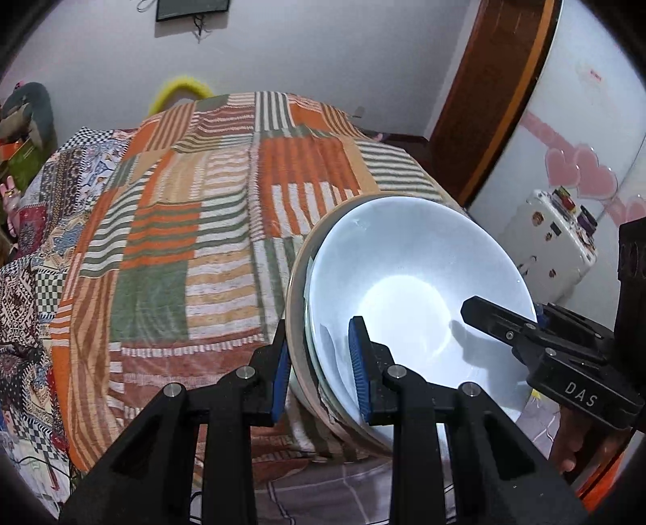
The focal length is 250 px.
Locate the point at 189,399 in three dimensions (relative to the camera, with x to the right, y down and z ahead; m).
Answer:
(-0.044, 0.045, 0.063)

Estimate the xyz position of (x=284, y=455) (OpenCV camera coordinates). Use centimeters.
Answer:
(-3.5, 17.5, 17.0)

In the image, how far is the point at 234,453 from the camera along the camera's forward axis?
4.3 centimetres

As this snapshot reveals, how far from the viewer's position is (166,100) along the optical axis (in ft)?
3.237

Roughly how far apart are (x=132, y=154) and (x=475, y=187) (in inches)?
62.19

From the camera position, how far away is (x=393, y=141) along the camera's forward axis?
1996mm

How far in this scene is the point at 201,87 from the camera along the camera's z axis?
3.405ft

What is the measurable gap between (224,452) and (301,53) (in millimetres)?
1707

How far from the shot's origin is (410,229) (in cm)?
14.7

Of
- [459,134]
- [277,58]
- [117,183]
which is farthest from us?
[459,134]

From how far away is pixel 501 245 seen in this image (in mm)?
805

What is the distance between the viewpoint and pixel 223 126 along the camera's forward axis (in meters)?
0.546

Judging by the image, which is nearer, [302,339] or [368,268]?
[302,339]

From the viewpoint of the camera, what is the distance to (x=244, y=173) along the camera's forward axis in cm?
37.5

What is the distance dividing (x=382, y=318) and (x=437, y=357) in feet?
0.153

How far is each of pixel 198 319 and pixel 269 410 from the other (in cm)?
21.0

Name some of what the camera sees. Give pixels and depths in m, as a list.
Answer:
- patchwork striped blanket (194, 225): 0.305 m
- white bowl (408, 291): 0.153 m
- tan-rimmed bowl (296, 291): 0.100 m

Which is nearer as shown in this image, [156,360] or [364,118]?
[156,360]
